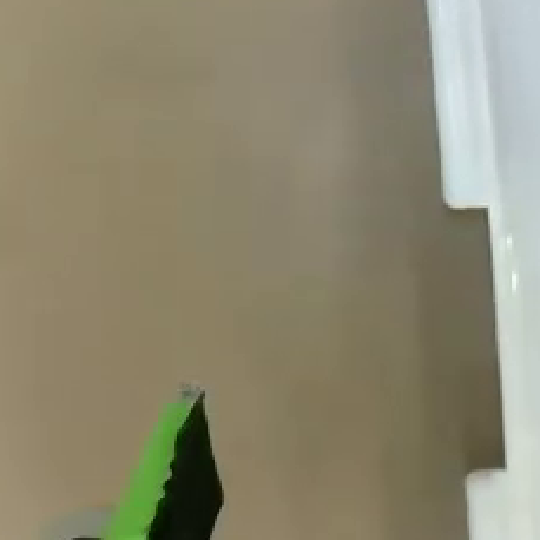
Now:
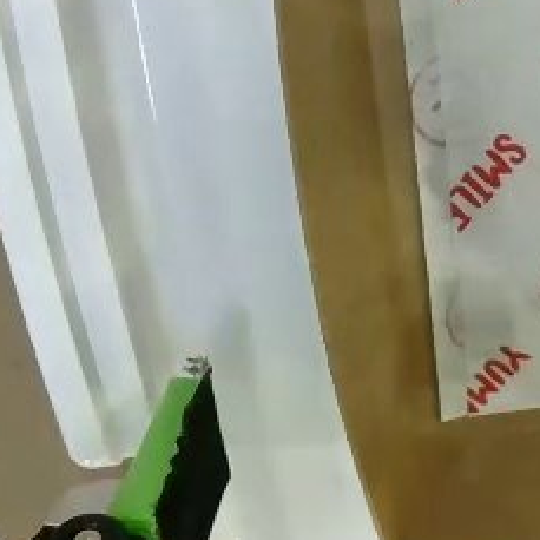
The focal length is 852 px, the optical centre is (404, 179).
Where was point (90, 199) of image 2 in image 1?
[480, 52]
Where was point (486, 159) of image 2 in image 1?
out of view
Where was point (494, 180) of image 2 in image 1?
out of view
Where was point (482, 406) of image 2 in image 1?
out of view
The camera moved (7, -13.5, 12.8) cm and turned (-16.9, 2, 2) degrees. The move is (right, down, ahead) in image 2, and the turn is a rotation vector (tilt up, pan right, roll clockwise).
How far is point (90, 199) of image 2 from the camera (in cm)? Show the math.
Match in image 1: (480, 52)
Lens distortion: too large to triangulate
Estimated depth ≈ 14.5 cm
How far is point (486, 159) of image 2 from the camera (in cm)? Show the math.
Match in image 1: out of view, so can't triangulate
Estimated depth ≈ 16.2 cm
